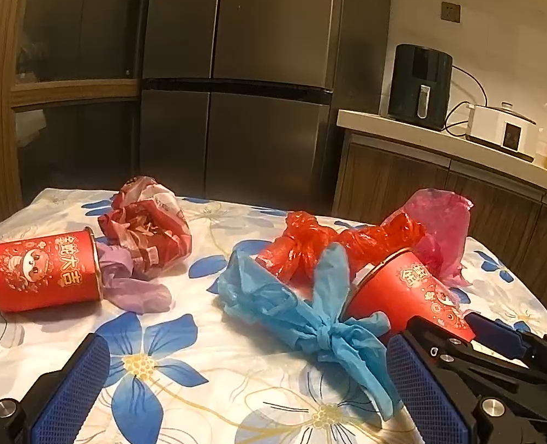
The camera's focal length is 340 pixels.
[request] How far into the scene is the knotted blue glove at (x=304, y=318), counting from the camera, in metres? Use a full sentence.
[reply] The camera sees the knotted blue glove at (x=304, y=318) at a depth of 0.214 m.
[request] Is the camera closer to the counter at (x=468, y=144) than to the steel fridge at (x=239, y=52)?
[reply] yep
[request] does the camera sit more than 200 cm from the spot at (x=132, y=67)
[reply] nope
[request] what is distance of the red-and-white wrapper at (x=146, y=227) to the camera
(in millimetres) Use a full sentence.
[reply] The red-and-white wrapper at (x=146, y=227) lies at roughly 288 mm from the camera.
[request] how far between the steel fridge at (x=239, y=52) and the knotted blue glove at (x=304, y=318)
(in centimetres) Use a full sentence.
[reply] The actual distance between the steel fridge at (x=239, y=52) and the knotted blue glove at (x=304, y=318) is close to 86.9 cm.
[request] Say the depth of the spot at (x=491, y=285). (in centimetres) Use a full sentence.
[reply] The camera sees the spot at (x=491, y=285) at a depth of 39.3 cm.
